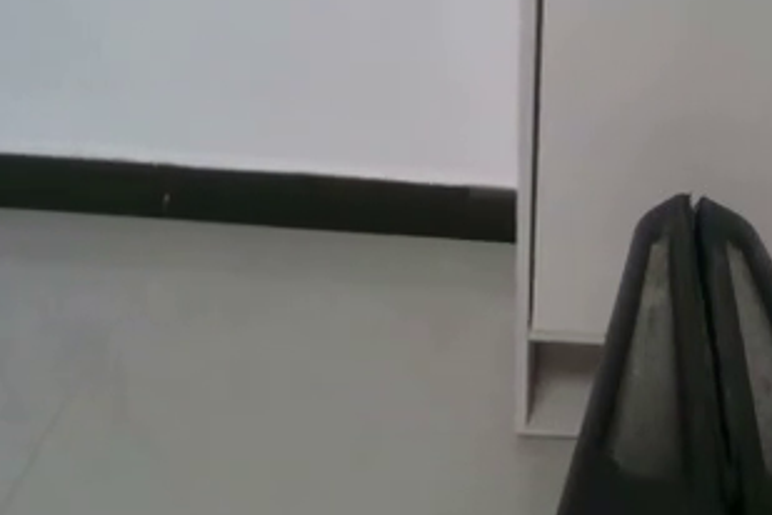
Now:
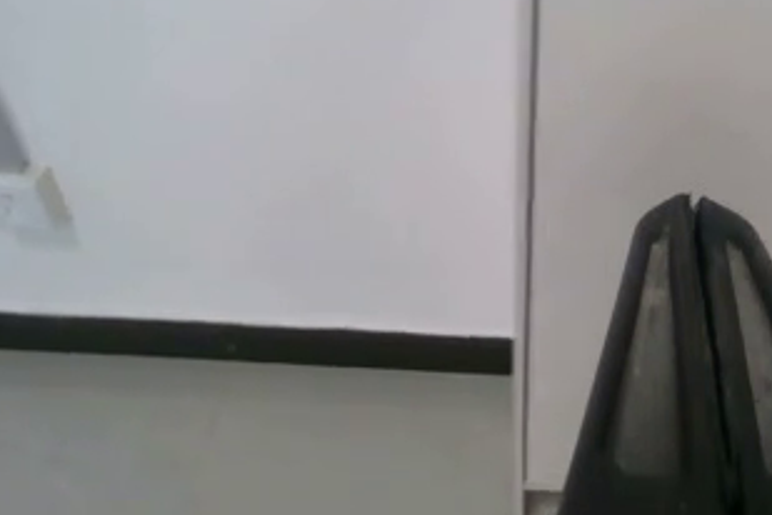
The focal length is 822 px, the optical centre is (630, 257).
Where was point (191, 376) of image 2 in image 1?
[112, 235]
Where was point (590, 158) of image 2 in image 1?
out of view
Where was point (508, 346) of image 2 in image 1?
[512, 201]
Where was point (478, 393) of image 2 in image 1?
[474, 263]
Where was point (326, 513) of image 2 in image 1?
[271, 392]
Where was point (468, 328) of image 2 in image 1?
[463, 176]
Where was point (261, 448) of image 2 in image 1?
[193, 316]
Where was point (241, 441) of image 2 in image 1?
[168, 308]
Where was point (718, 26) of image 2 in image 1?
out of view
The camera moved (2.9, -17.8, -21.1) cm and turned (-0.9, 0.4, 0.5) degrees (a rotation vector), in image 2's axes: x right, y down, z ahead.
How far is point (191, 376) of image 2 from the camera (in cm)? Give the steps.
In image 1: (112, 235)
Lens distortion: small
Without the rotation = (112, 235) rotated by (0.9, -0.4, -0.5) degrees = (103, 227)
Parallax in y = 227 - 376 = -149 px
Pixels from centre = 227 - 257 = -30 px
Depth = (focal length * move down - pixels from centre * move ahead) / parallax = (822 * (-17.8) - (-30) * (-21.1)) / (-149) = (-14631.6 - 633) / (-149) = -15264.6 / (-149) = 102.4 cm
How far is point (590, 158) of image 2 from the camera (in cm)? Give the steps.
In image 1: out of view, so can't triangulate
Depth ~ 52.6 cm
